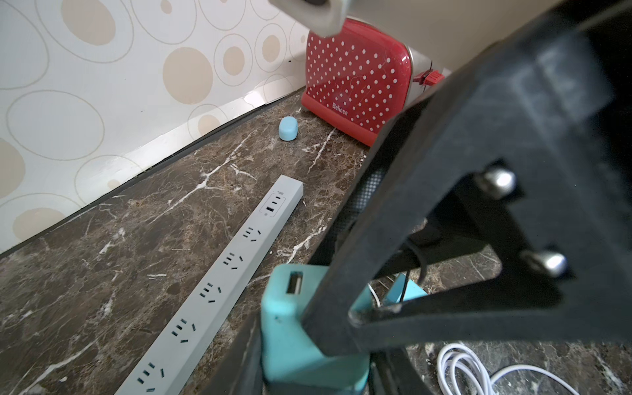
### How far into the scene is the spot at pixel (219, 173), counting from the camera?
43.0 centimetres.

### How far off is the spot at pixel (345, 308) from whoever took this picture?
6.4 centimetres.

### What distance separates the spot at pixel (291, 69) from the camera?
65.2 centimetres.

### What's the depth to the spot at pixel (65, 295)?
28.9 centimetres.

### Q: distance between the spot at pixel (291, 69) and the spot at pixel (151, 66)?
36.2 centimetres.

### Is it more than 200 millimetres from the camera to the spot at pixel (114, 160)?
Yes.

